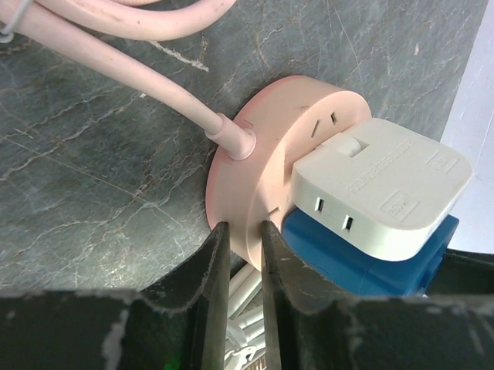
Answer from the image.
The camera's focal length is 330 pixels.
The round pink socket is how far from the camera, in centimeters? About 13.3 centimeters
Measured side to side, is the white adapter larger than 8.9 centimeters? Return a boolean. False
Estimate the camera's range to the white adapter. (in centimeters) About 12.7 centimeters
